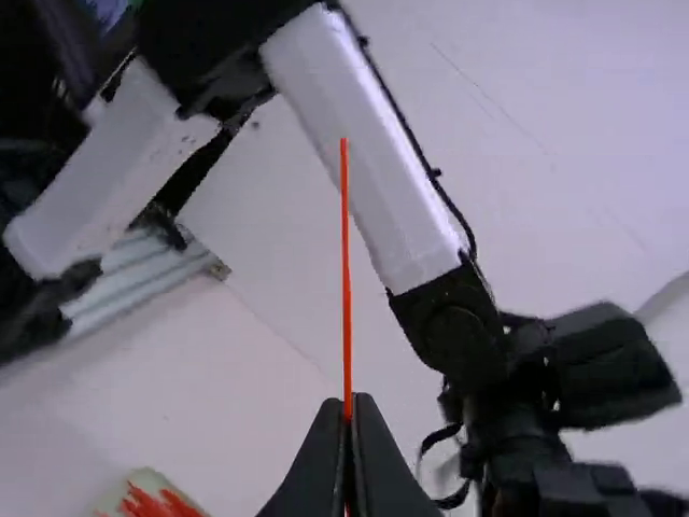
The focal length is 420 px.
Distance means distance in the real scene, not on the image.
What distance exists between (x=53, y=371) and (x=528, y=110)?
791 millimetres

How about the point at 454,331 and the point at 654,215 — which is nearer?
the point at 454,331

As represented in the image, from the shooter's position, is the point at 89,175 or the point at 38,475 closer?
the point at 89,175

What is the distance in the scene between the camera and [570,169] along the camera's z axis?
721mm

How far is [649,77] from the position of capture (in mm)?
665

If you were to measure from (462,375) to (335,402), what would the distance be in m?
0.190

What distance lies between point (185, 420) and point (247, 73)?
1.556ft

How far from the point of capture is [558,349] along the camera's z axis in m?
0.254

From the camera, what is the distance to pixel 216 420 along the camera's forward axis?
0.606 metres

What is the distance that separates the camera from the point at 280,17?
235 millimetres

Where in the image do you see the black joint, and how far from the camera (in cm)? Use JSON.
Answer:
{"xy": [452, 324], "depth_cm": 25.0}

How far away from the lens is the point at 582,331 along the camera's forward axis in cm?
25.2

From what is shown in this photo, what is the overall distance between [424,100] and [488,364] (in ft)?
1.927

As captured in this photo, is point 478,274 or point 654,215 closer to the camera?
point 478,274

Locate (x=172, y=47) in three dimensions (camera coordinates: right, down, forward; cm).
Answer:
(-10.3, -12.8, 24.8)

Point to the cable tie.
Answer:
(345,270)

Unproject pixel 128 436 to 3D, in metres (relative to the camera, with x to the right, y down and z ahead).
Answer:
(-0.260, 0.208, 0.501)

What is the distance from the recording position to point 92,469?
44.8cm

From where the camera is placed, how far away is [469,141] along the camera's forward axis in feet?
2.410
